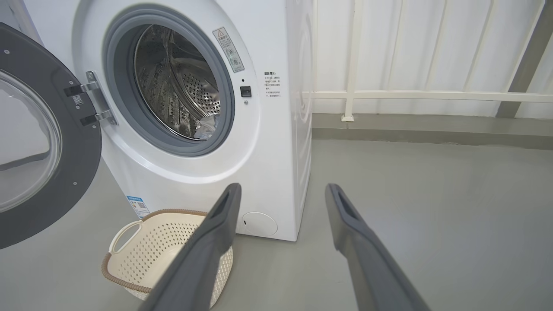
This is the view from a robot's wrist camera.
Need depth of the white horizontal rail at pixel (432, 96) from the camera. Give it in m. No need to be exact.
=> roughly 1.02 metres
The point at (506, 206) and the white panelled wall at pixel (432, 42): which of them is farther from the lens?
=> the white panelled wall at pixel (432, 42)
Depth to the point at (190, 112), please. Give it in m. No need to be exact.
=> roughly 0.77 metres
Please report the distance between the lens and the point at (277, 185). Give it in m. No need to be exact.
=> roughly 0.50 metres
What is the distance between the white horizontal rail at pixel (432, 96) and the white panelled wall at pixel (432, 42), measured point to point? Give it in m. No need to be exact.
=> roughly 0.24 metres
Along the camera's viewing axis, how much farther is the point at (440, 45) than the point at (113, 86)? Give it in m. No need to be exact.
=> roughly 0.46 metres
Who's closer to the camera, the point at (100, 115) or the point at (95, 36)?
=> the point at (95, 36)
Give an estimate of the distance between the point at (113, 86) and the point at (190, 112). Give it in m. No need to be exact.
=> roughly 0.30 metres
